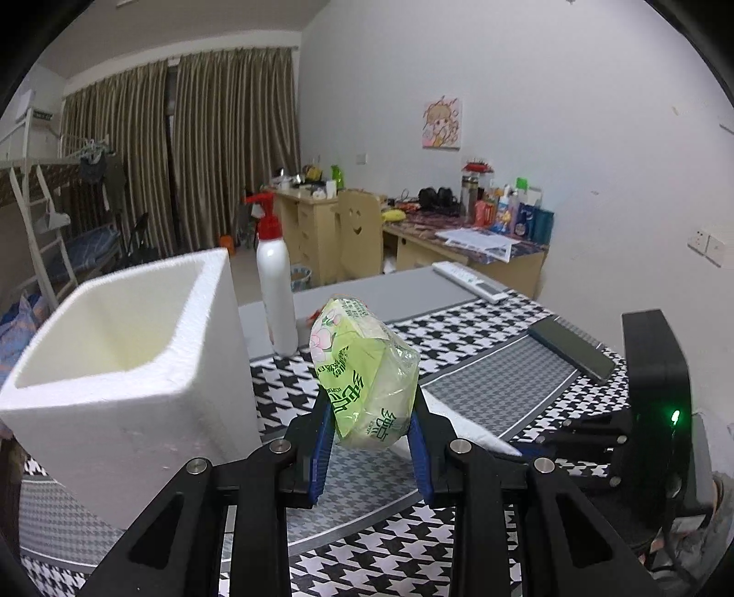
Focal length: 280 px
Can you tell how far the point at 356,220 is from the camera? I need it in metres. Maybe 1.183m.
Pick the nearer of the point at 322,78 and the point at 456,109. The point at 456,109 is closer to the camera.
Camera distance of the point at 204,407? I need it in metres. About 0.097m.
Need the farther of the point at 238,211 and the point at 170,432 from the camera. The point at 238,211 is further away.
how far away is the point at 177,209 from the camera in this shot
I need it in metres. 2.763m.
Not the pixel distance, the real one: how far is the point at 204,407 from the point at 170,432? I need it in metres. 0.022m or so.
